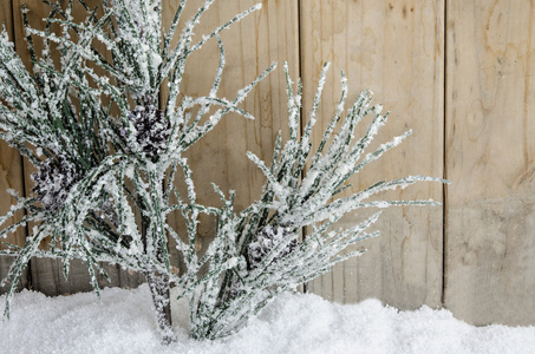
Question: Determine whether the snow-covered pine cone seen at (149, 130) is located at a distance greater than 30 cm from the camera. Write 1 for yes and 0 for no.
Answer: 1

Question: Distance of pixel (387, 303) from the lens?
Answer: about 76.3 cm

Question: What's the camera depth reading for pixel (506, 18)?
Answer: about 72.6 cm

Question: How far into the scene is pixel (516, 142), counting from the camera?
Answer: about 74.3 cm

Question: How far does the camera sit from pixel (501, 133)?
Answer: about 74.1 cm

